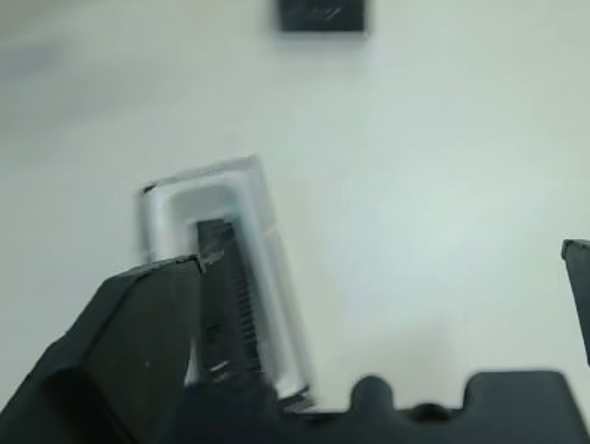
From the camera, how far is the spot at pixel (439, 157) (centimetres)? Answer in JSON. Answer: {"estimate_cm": 22.3}
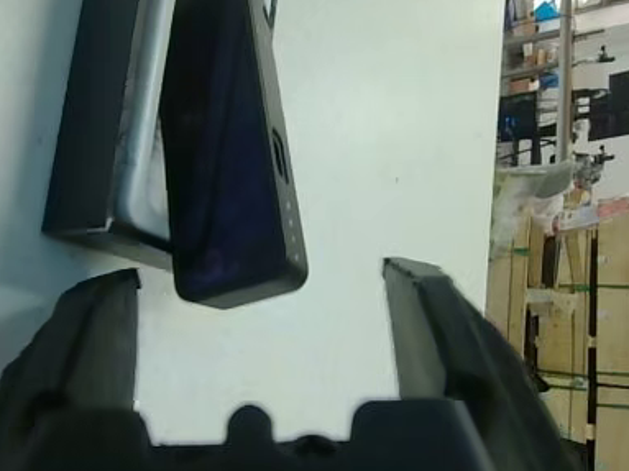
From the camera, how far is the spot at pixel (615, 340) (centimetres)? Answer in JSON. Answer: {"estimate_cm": 259.9}
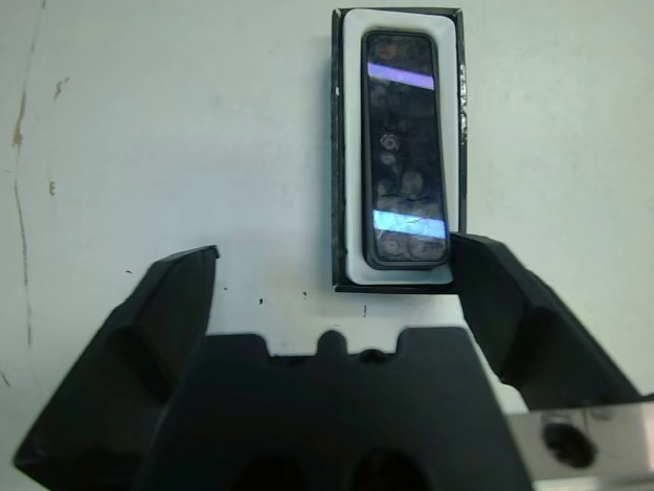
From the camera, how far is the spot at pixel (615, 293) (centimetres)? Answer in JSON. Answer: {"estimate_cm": 12.3}
